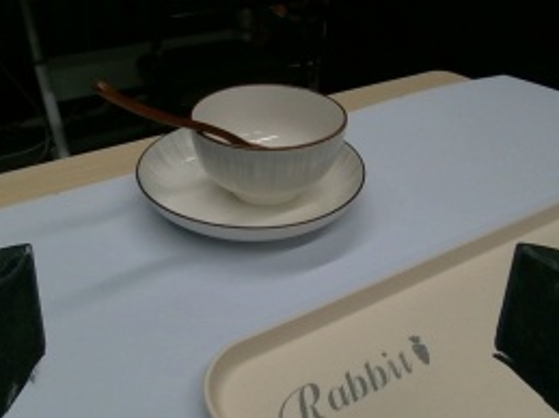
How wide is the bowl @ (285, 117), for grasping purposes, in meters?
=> 0.102 meters
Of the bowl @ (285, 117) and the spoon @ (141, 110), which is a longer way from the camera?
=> the bowl
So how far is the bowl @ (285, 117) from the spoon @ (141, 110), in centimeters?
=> 14.0 centimeters
